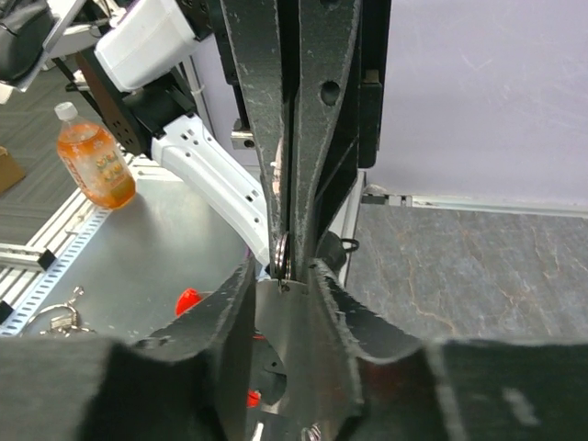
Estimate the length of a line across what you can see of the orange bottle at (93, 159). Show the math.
Actual size ≈ 20.5 cm
Endpoints: (59, 104), (123, 206)
Apparent size = √((123 - 59)² + (206 - 104)²) = 120 px
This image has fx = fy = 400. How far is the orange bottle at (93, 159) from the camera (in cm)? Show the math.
Depth = focal length × actual size / apparent size = 400 × 20.5 / 120 = 68.3 cm
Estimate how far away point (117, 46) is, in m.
0.370
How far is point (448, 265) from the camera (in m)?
0.572
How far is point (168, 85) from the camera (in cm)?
45.8
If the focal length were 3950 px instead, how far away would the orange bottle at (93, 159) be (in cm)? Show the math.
Depth = focal length × actual size / apparent size = 3950 × 20.5 / 120 = 674.8 cm
